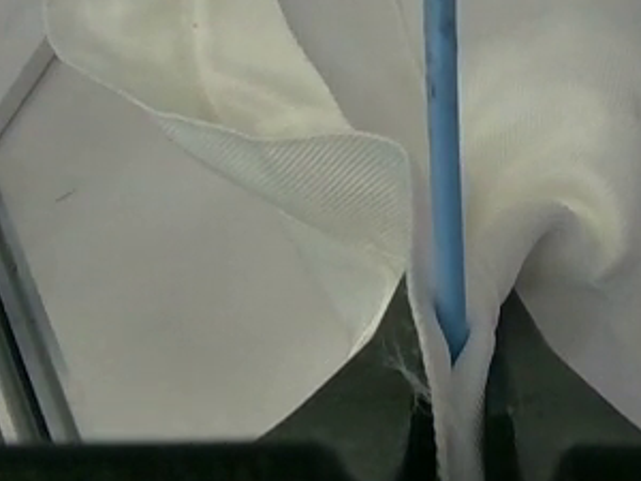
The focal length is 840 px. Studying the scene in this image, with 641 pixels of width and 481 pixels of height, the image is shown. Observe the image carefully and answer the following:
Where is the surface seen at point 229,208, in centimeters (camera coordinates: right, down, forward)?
(-5.8, -2.2, 57.6)

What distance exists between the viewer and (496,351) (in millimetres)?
110

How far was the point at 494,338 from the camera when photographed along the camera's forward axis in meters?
0.113

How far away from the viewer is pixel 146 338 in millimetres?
568

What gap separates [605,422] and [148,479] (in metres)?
0.058

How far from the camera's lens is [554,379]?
0.313ft

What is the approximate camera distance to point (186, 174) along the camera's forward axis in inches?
23.51

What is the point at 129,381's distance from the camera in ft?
1.842

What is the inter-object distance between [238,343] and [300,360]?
0.142 ft

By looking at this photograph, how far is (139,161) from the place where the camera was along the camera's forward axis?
613mm

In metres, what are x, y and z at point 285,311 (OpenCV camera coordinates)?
(-0.020, 0.043, 0.541)

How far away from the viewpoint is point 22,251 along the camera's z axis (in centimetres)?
62.2

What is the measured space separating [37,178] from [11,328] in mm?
107

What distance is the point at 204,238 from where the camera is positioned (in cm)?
57.6

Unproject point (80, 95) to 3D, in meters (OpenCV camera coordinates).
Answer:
(-0.174, -0.108, 0.650)

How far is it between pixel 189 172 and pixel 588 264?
0.479m
